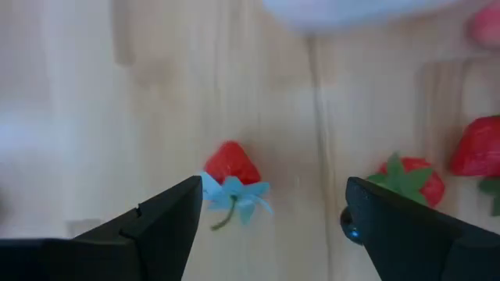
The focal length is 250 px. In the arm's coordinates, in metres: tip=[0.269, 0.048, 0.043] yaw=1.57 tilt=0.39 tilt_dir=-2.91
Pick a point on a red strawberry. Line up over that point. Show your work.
Red strawberry: pixel (230, 163)
Where the gripper would land: (276, 176)
Error right in the image ≈ -0.026 m
Error up in the image ≈ 0.009 m
Image right, in the arm's axes = (cos(yaw), sin(yaw)) = (cos(1.57), sin(1.57)) = (0.001, 1.000)
Image up, in the arm's axes = (-sin(yaw), cos(yaw)) = (-1.000, 0.001)
Move = error right * image right + error up * image up = -0.026 * (0.001, 1.000) + 0.009 * (-1.000, 0.001) = (-0.009, -0.026) m
Target = tip + move = (0.269, 0.048) + (-0.009, -0.026) = (0.260, 0.022) m
Distance to move = sqrt((-0.009)^2 + (-0.026)^2) = 0.028 m
Already lined up (within 0.02 m)? 0.028 >= 0.02, so no
